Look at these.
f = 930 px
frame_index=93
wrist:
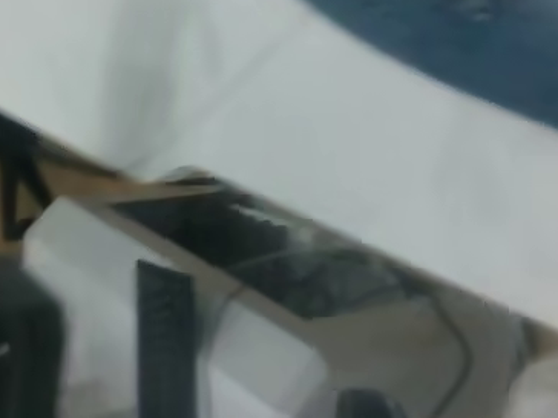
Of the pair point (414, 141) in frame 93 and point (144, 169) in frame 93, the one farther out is point (144, 169) in frame 93.
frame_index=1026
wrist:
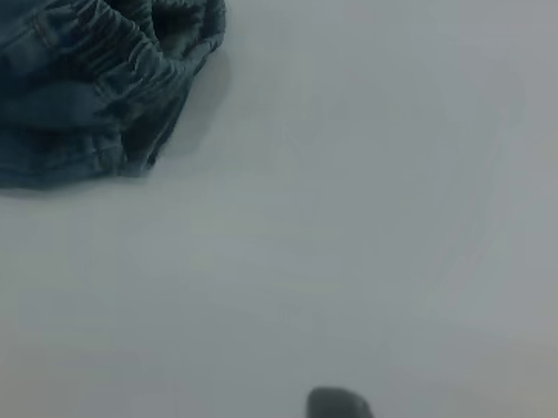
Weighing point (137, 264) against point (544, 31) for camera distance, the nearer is point (137, 264).
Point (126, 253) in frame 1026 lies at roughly 54 centimetres from the camera.
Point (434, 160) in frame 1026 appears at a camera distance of 60 centimetres.
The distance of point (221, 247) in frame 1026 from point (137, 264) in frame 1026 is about 5 centimetres.
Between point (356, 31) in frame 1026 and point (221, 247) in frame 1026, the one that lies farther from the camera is point (356, 31) in frame 1026.
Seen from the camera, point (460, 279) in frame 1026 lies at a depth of 54 centimetres.
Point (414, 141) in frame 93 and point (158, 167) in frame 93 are 20 centimetres apart.
